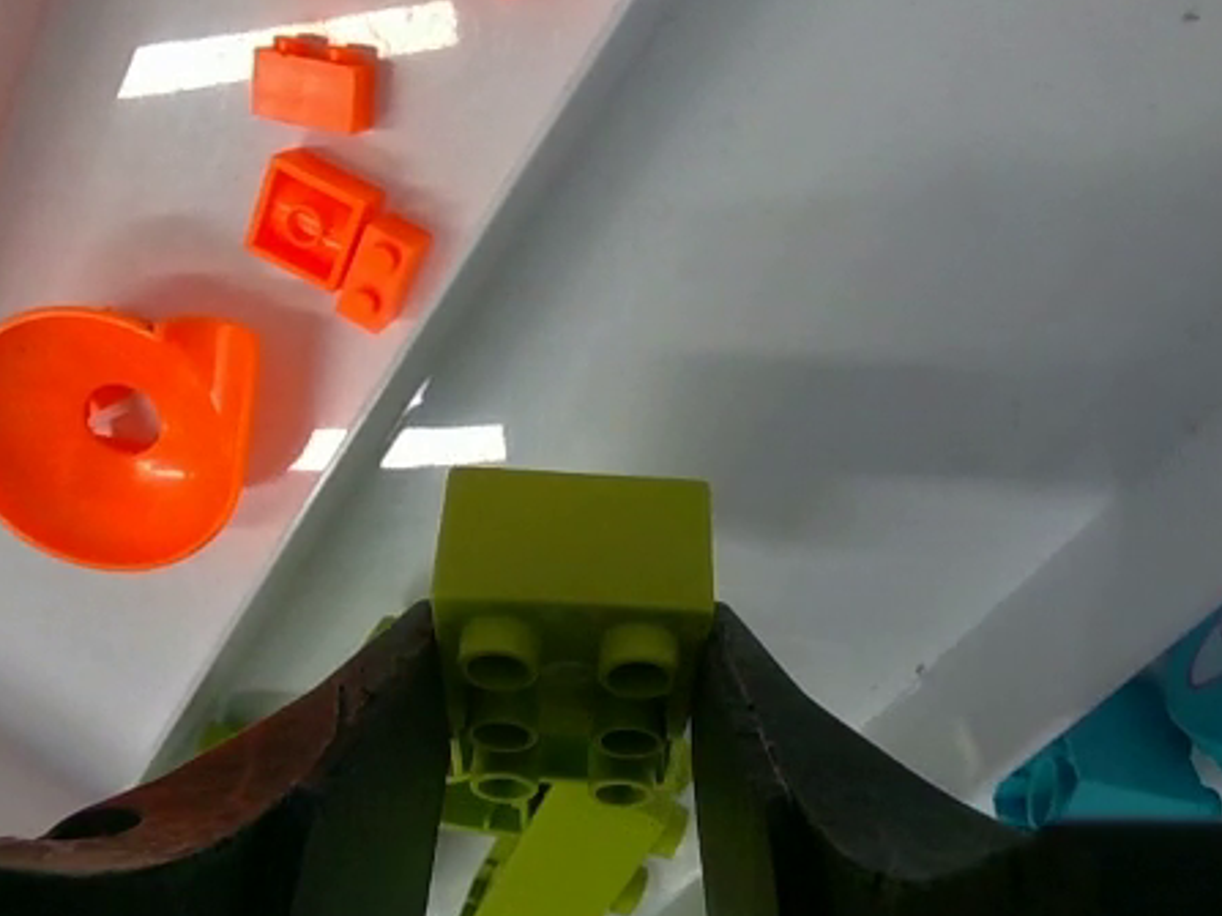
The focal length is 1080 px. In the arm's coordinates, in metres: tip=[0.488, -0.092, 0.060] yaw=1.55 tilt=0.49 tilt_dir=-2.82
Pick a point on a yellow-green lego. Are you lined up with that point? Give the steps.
Yellow-green lego: pixel (572, 586)
Where the gripper would land: (570, 625)
Error right in the image ≈ 0.004 m
Error up in the image ≈ 0.015 m
Image right, in the arm's axes = (cos(yaw), sin(yaw)) = (cos(1.55), sin(1.55)) = (0.021, 1.000)
Image up, in the arm's axes = (-sin(yaw), cos(yaw)) = (-1.000, 0.021)
Move = error right × image right + error up × image up = 0.004 × (0.021, 1.000) + 0.015 × (-1.000, 0.021) = (-0.015, 0.004) m
Goal = tip + move = (0.488, -0.092) + (-0.015, 0.004) = (0.473, -0.088) m
Distance to move = √((-0.015)² + 0.004²) = 0.016 m
Lined up (within 0.02 m)? 0.016 < 0.02, so yes
